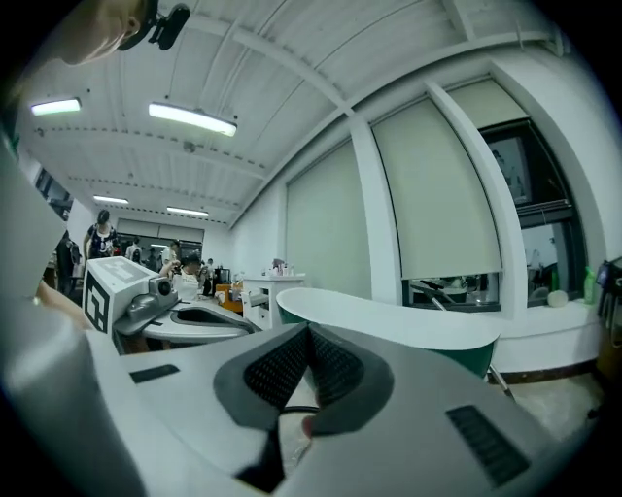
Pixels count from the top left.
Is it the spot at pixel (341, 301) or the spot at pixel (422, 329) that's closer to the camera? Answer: The spot at pixel (422, 329) is closer to the camera.
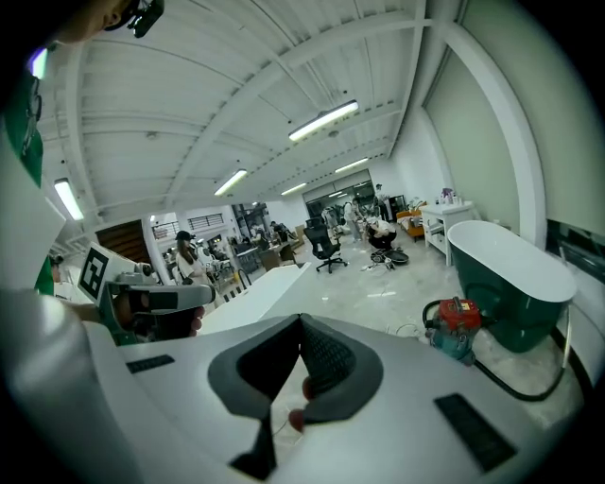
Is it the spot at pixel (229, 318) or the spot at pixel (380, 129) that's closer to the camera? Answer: The spot at pixel (229, 318) is closer to the camera.
